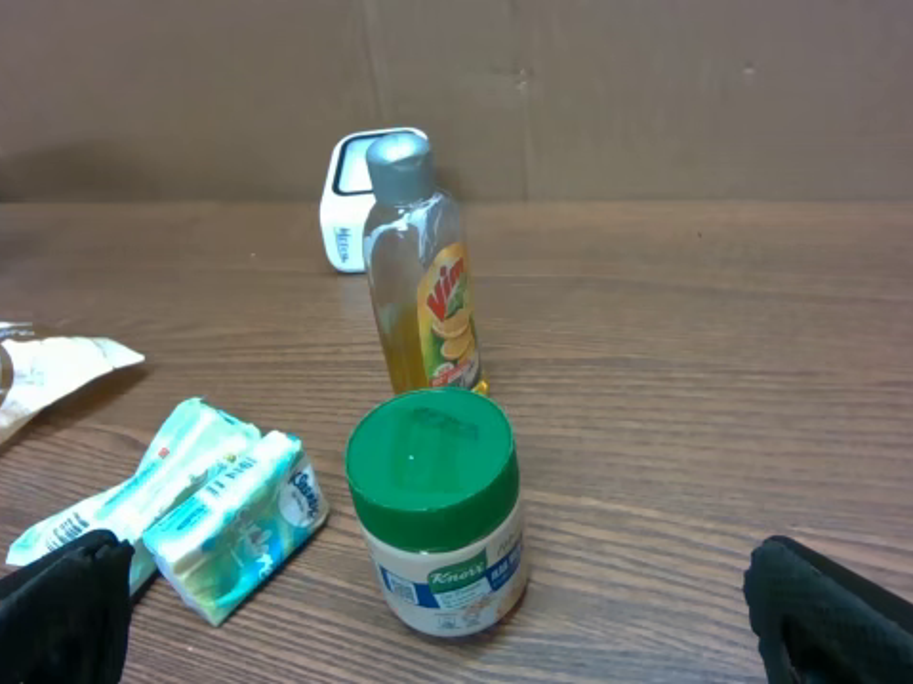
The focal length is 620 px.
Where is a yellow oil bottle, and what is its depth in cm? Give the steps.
Location: (424, 267)
Edges: (369, 275), (469, 261)
Size in pixels = √((469 − 369)² + (275 − 261)²) = 101 px
Real size ≈ 5.1 cm
Depth = focal length × real size / size in pixels = 620 × 5.1 / 101 = 31.3 cm
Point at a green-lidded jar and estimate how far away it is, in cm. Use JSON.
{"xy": [437, 511], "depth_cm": 20.9}
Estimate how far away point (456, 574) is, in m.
0.227
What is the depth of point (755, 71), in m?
0.510
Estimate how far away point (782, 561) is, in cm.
8.6
